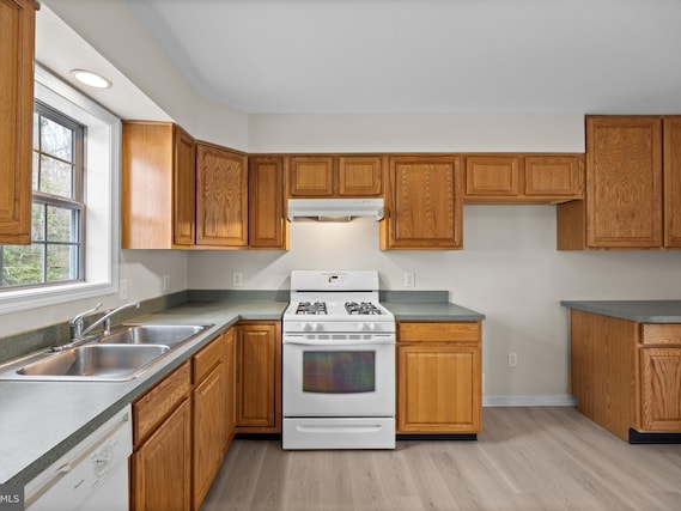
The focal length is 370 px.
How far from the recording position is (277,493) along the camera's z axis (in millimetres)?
2025

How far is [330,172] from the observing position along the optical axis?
2.92m

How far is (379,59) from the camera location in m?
2.18

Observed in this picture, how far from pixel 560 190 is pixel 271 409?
8.99ft

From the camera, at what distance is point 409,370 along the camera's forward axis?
2.57 m

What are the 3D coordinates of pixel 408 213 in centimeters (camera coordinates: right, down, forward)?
(53, -33, 292)

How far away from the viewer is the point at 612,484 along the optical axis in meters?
2.18

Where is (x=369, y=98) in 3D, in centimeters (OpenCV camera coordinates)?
(20, -113, 269)

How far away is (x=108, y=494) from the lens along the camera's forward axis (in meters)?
1.02

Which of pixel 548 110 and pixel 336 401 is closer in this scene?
pixel 336 401

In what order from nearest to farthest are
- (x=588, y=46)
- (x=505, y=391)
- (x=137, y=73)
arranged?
(x=137, y=73) < (x=588, y=46) < (x=505, y=391)

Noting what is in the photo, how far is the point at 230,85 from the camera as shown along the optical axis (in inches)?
97.0

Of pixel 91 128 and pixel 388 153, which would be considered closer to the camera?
pixel 91 128

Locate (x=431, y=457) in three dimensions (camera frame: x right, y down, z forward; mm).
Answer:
(582, 1304, 2423)

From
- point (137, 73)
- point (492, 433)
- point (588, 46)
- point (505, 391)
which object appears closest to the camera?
point (137, 73)

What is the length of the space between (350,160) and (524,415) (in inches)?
98.0

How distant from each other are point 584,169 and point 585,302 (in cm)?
113

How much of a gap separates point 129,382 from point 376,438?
178 centimetres

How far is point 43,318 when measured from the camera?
1.56 meters

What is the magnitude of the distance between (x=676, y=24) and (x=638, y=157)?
1.31m

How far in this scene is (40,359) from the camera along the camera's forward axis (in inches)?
55.1

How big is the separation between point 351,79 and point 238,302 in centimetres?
195

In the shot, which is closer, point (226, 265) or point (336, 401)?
point (336, 401)
